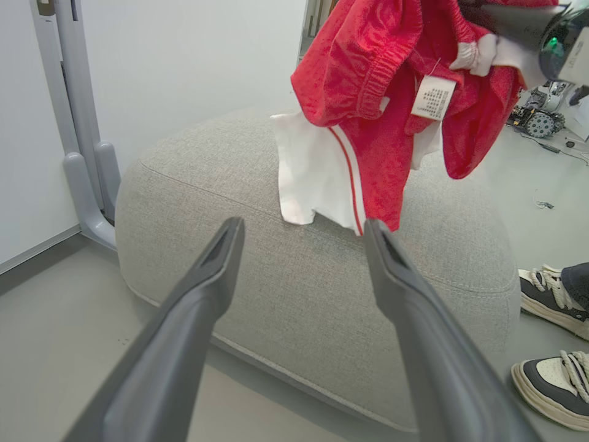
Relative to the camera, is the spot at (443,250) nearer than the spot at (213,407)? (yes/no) Yes.
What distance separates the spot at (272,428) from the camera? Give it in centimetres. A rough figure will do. Around 46 centimeters.
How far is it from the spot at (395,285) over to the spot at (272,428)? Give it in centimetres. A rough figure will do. Around 49 centimeters.
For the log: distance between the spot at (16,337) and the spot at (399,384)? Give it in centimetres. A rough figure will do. Around 61 centimeters.
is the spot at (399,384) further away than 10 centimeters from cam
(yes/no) Yes.
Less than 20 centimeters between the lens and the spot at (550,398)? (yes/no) No.
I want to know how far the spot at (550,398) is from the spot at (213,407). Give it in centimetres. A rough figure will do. Around 59 centimeters.
